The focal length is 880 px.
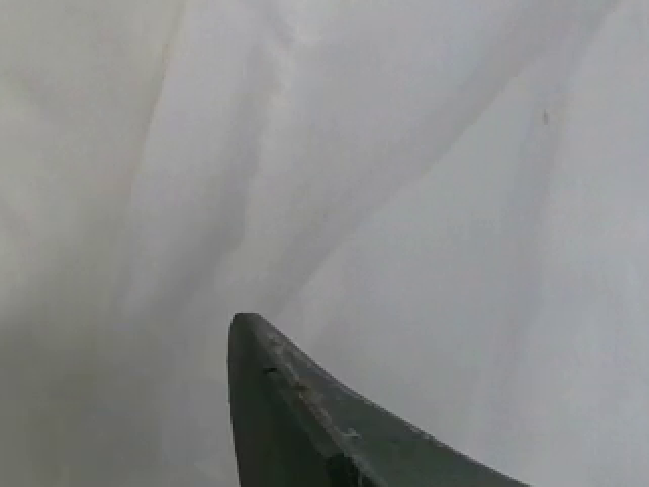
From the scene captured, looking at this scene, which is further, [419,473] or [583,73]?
[583,73]

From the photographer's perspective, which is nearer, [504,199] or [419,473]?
[419,473]

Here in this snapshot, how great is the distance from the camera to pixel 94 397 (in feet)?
0.641

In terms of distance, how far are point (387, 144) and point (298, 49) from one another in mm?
32

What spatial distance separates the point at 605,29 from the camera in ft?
0.784

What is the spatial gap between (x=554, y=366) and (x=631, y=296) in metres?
0.025

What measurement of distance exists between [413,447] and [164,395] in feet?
0.380

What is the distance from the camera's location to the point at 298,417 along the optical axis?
10.1cm

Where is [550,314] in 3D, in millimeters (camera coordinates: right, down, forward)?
(52, 17, 228)

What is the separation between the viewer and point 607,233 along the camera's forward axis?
232mm

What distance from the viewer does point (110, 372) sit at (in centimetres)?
19.7

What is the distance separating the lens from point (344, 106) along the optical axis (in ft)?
0.728

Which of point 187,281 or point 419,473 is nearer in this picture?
point 419,473

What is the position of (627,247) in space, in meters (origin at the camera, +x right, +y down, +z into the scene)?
(0.070, 0.001, 0.232)

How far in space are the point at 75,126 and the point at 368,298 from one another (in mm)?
82

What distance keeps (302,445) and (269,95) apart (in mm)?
132

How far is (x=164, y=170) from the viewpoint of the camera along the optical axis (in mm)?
205

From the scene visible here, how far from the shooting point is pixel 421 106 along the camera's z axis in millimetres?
227

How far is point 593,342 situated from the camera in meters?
0.228

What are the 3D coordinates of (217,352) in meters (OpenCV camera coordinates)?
(-0.026, 0.026, 0.207)

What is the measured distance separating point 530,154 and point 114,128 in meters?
0.103
